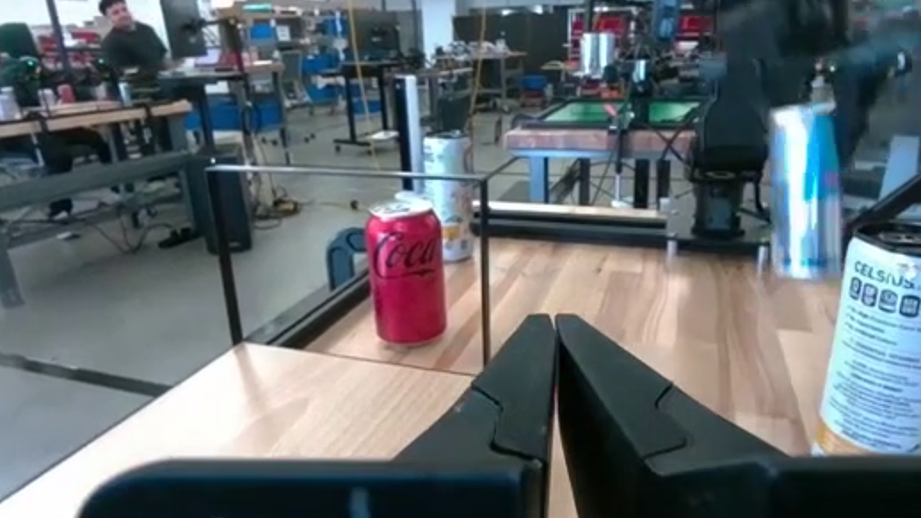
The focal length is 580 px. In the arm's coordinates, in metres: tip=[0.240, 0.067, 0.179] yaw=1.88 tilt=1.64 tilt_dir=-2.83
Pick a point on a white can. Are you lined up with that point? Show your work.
White can: pixel (916, 264)
Spot straight below the gripper: below the image
Gap right in the image ≈ 0.177 m
Gap up in the image ≈ 0.150 m
Image right, in the arm's axes = (cos(yaw), sin(yaw)) = (cos(1.88), sin(1.88)) = (-0.304, 0.953)
Image up, in the arm's axes = (-sin(yaw), cos(yaw)) = (-0.953, -0.304)
Move = gap right · image right + gap up · image up = 0.177 · (-0.304, 0.953) + 0.150 · (-0.953, -0.304) = (-0.197, 0.123) m
Goal = tip + move = (0.240, 0.067) + (-0.197, 0.123) = (0.043, 0.190) m
Length of the move = √((-0.197)² + 0.123²) = 0.232 m
Lined up (within 0.02 m)? 0.232 ≥ 0.02, so no
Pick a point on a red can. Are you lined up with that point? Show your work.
Red can: pixel (402, 228)
Spot straight below the gripper: below the image
Gap right in the image ≈ -0.098 m
Gap up in the image ≈ 0.366 m
Image right, in the arm's axes = (cos(yaw), sin(yaw)) = (cos(1.88), sin(1.88)) = (-0.304, 0.953)
Image up, in the arm's axes = (-sin(yaw), cos(yaw)) = (-0.953, -0.304)
Move = gap right · image right + gap up · image up = -0.098 · (-0.304, 0.953) + 0.366 · (-0.953, -0.304) = (-0.319, -0.205) m
Goal = tip + move = (0.240, 0.067) + (-0.319, -0.205) = (-0.079, -0.138) m
Length of the move = √((-0.319)² + (-0.205)²) = 0.379 m
Lined up (within 0.02 m)? 0.379 ≥ 0.02, so no
